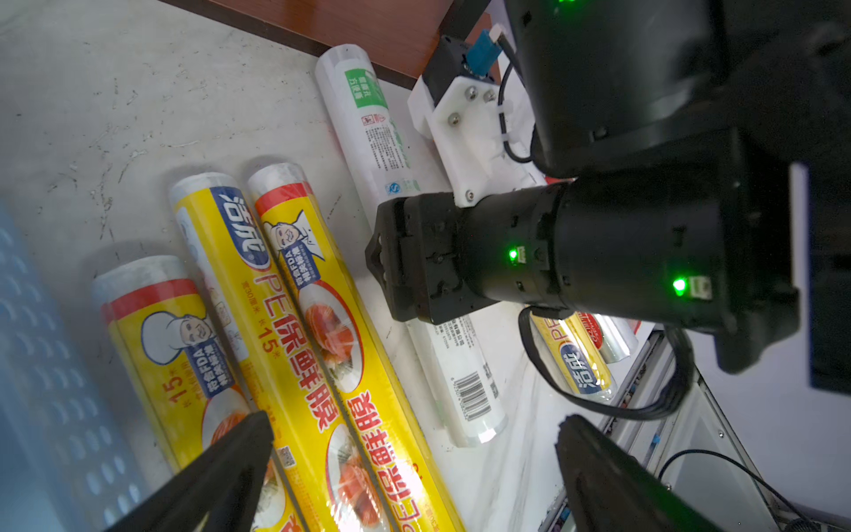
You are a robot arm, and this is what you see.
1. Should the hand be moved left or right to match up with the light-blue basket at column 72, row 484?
left
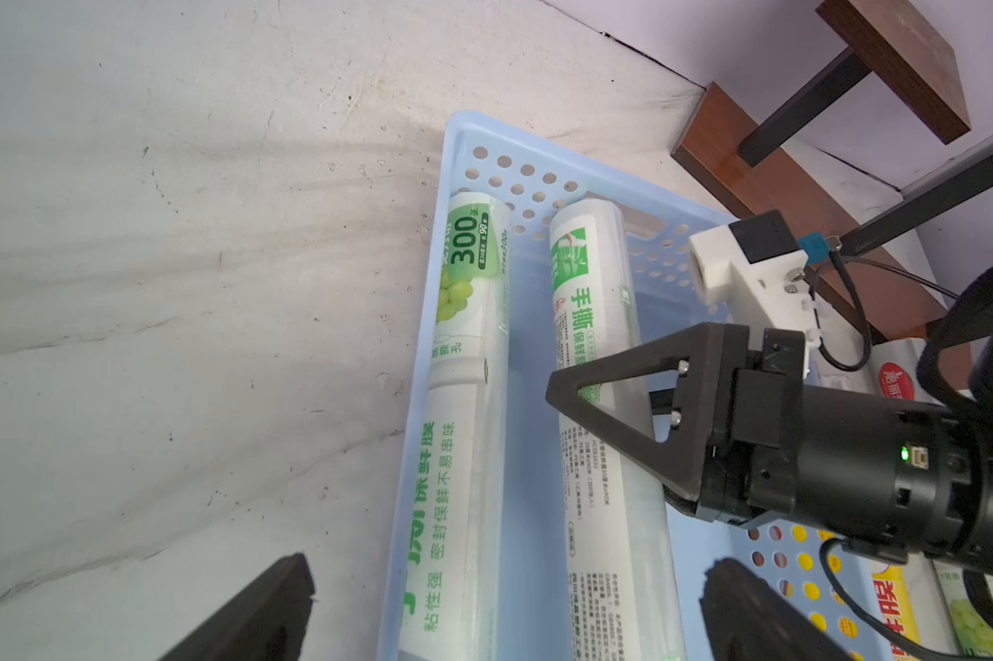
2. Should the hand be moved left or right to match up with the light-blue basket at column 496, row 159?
left
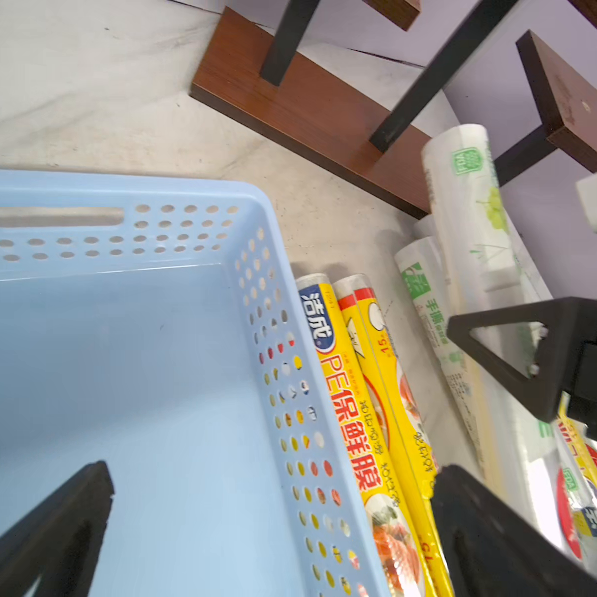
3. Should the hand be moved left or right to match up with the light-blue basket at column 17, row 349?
left
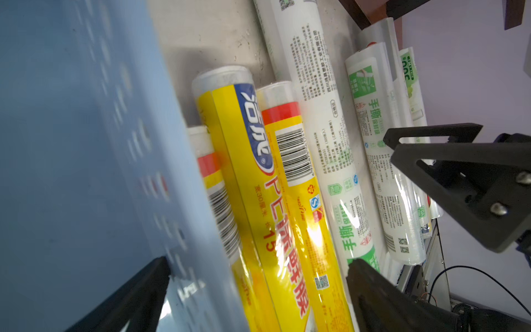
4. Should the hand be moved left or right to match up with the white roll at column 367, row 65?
right
